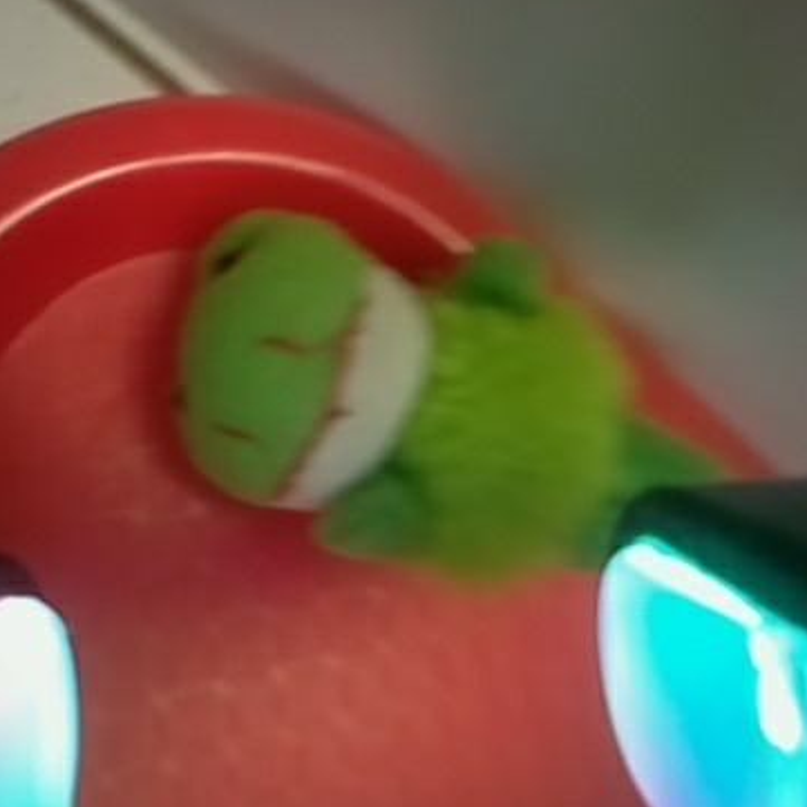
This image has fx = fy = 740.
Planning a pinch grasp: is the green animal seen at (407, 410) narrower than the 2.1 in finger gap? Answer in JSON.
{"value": true}
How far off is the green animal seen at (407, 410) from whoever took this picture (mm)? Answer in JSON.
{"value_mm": 87}
